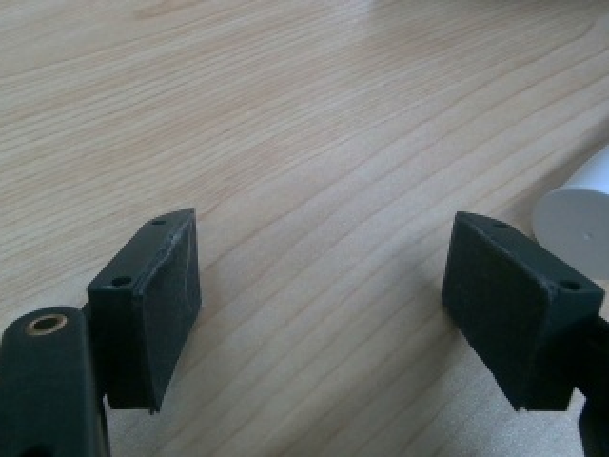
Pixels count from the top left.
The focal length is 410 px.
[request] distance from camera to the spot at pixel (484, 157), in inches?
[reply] approximately 5.1 inches
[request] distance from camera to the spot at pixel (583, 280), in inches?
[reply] approximately 2.6 inches
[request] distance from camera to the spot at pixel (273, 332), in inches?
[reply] approximately 4.0 inches
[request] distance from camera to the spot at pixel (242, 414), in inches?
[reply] approximately 3.6 inches
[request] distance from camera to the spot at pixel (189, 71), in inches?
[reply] approximately 5.6 inches
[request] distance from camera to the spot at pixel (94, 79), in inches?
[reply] approximately 5.5 inches
